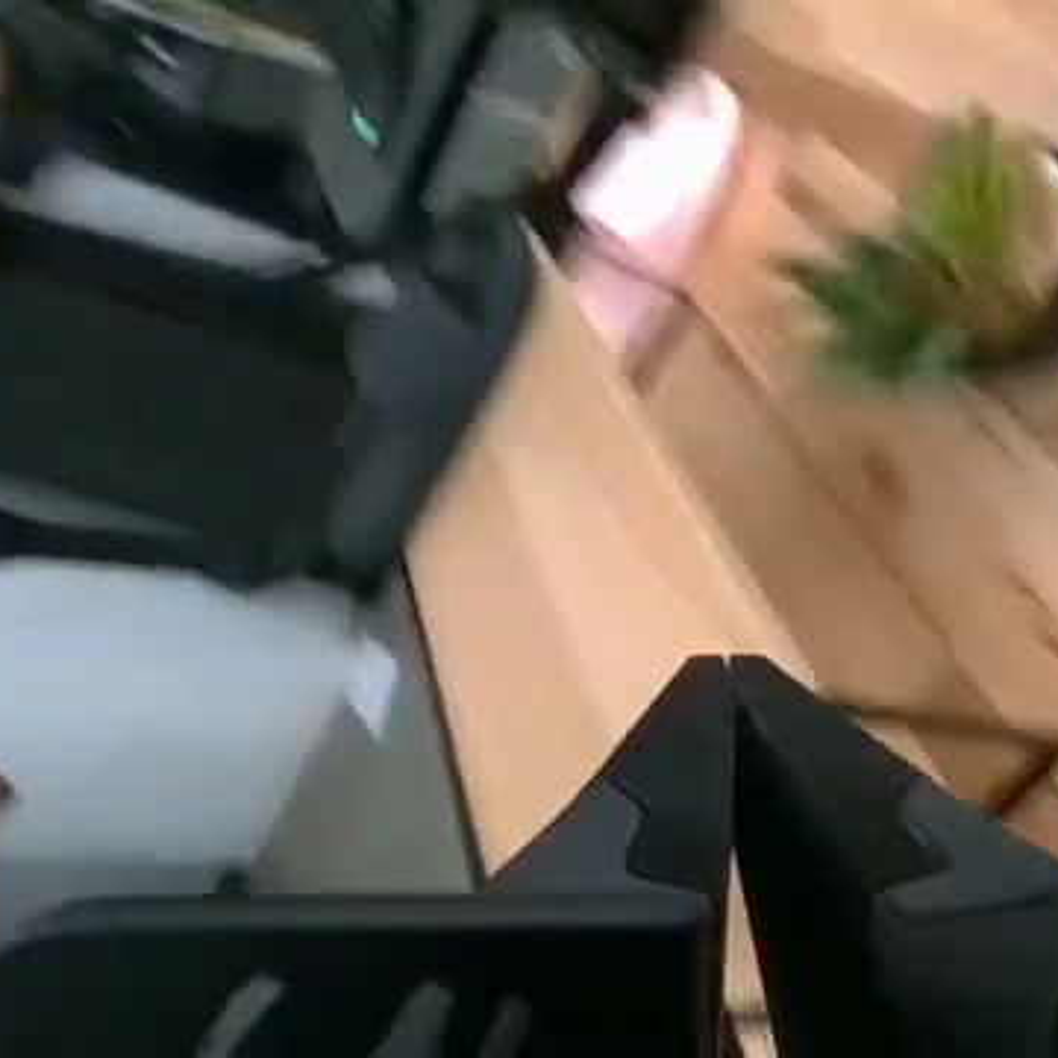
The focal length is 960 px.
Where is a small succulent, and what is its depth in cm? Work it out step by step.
Position in the image: (915, 289)
Opposite edges: (824, 365), (1033, 185)
Size in the image = √((1033 − 824)² + (365 − 185)²) = 276 px
Real size ≈ 10.7 cm
Depth = focal length × real size ÷ size in the image = 960 × 10.7 ÷ 276 = 37.2 cm
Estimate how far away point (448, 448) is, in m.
0.551
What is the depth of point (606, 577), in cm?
41.4
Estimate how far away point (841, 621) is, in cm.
49.5
